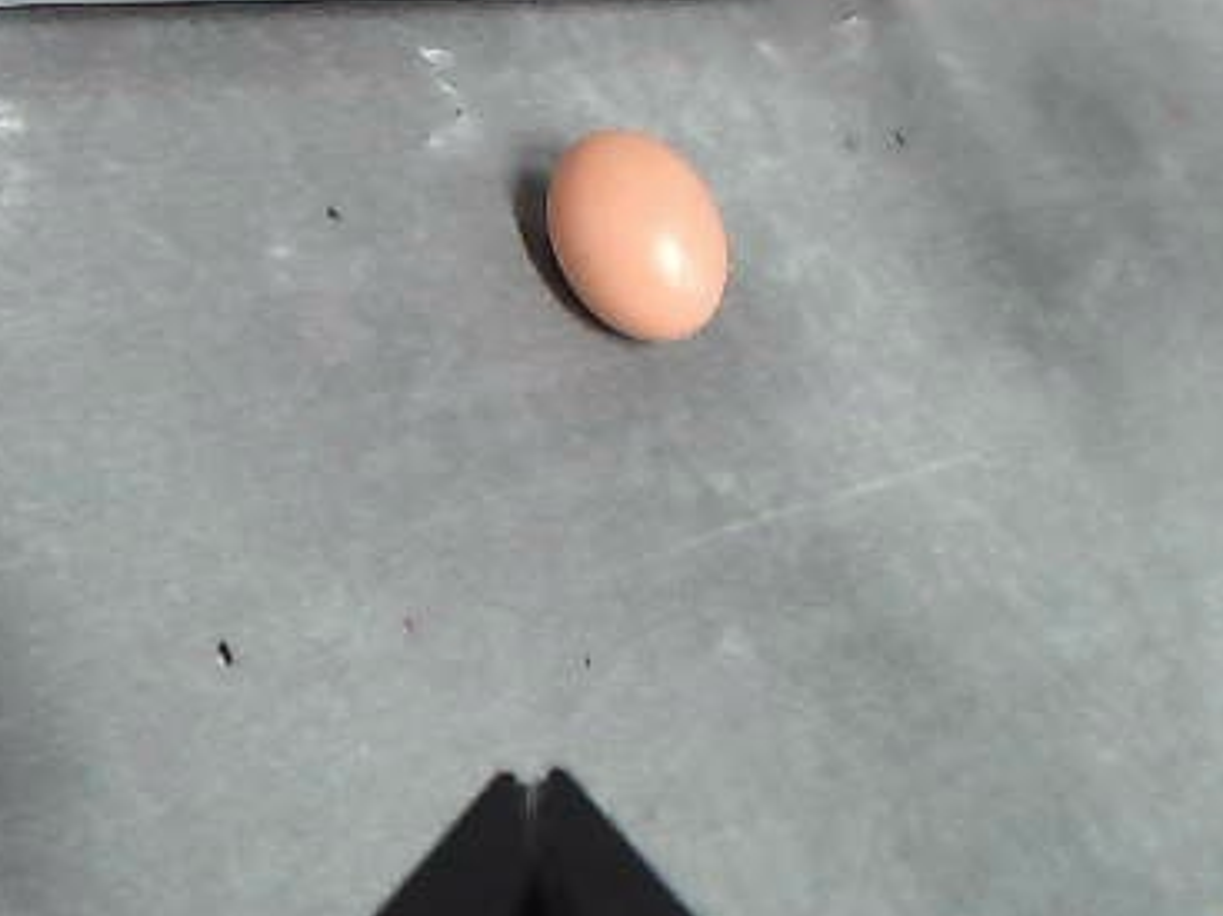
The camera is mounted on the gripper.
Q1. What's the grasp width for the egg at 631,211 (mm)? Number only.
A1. 45

